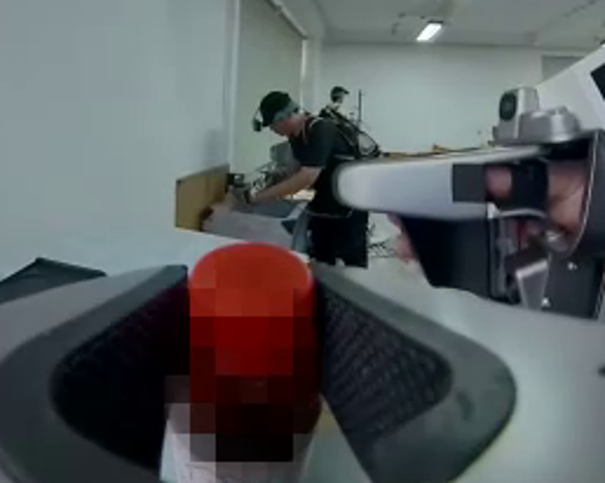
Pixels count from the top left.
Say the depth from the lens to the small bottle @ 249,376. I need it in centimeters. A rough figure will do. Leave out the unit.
11
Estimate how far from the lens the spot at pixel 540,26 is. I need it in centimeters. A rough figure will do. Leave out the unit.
408
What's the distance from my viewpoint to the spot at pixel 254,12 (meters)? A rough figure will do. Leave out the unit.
2.69
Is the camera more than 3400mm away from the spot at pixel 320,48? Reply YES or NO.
YES
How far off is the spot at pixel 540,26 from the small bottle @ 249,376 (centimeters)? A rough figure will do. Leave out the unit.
600
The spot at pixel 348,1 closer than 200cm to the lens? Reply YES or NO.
NO
